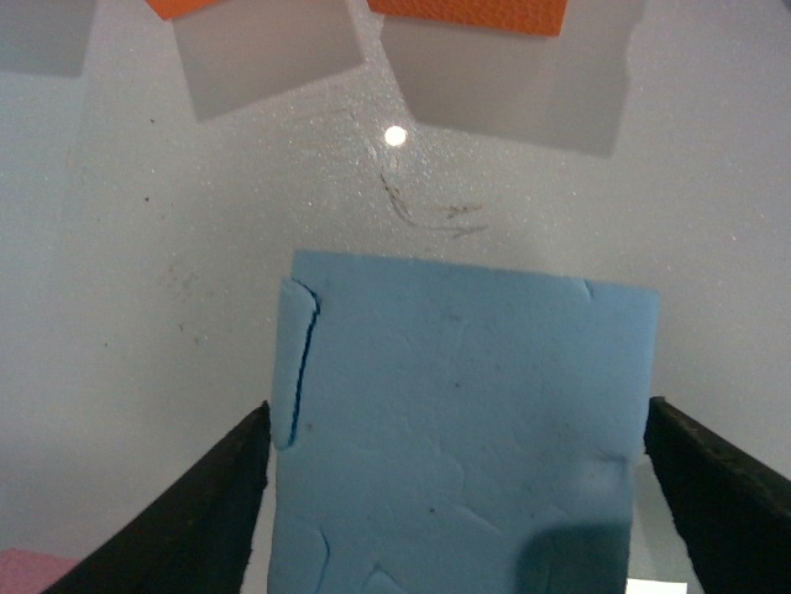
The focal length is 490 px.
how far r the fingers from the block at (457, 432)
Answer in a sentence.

Distance from the claw tips to the block at (457, 432) is estimated at 0.024 m.

